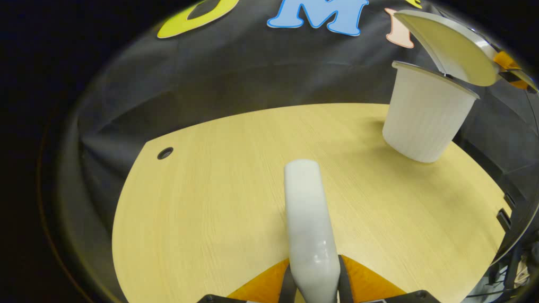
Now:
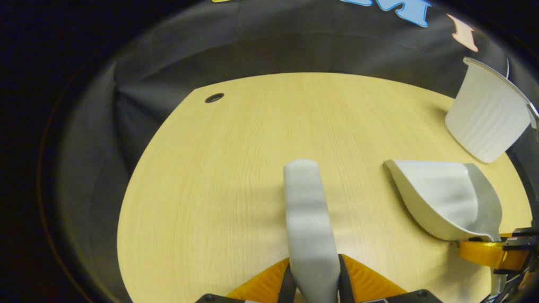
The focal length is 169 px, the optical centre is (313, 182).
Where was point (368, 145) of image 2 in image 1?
hidden
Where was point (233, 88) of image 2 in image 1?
[181, 138]
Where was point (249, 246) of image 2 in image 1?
[223, 290]
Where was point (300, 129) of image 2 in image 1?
[243, 176]
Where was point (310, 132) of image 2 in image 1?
[252, 177]
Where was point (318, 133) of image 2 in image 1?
[260, 177]
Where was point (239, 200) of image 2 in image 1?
[204, 252]
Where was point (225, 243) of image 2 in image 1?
[203, 290]
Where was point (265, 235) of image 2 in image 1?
[233, 279]
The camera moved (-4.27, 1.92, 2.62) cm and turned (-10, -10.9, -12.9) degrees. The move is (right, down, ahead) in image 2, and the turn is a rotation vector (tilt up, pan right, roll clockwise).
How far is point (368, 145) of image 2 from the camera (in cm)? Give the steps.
In image 1: hidden, so can't triangulate
Depth ≈ 30.6 cm
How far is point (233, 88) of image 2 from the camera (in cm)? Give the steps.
In image 1: (181, 138)
Lens distortion: too large to triangulate
Depth ≈ 42.5 cm
